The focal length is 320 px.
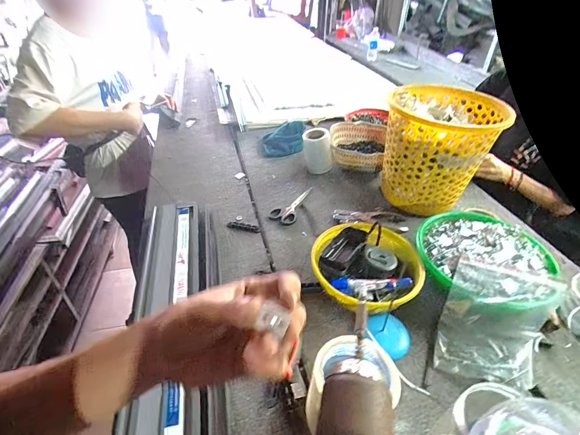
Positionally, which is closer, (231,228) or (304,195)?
(231,228)

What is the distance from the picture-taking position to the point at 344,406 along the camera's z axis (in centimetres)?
17.0

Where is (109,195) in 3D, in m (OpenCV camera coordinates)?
(-0.670, -0.083, 1.176)

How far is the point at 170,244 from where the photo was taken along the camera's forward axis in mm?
779

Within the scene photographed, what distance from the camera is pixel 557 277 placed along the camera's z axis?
50.7 cm

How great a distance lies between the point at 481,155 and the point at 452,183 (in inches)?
3.02

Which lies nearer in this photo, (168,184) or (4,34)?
(168,184)

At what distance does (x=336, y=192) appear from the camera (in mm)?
849

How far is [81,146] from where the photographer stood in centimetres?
103.5

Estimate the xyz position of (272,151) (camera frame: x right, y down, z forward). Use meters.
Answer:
(-0.056, -0.209, 1.003)

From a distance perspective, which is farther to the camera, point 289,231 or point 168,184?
point 168,184

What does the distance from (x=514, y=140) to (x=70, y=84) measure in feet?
4.16

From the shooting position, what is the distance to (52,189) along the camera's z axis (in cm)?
119.4

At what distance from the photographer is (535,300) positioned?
0.49 m

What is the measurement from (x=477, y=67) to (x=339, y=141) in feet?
5.07

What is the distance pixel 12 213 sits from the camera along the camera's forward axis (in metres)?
1.25

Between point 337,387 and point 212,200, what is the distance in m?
0.69

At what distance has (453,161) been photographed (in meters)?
0.65

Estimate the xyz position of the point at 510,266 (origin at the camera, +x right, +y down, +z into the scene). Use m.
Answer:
(0.363, 0.081, 0.524)

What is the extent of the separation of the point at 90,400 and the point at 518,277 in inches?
23.33

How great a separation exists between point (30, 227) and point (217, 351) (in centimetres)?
140.2

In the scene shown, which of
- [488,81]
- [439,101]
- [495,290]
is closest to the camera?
[495,290]

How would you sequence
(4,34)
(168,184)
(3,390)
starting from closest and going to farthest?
(3,390)
(168,184)
(4,34)
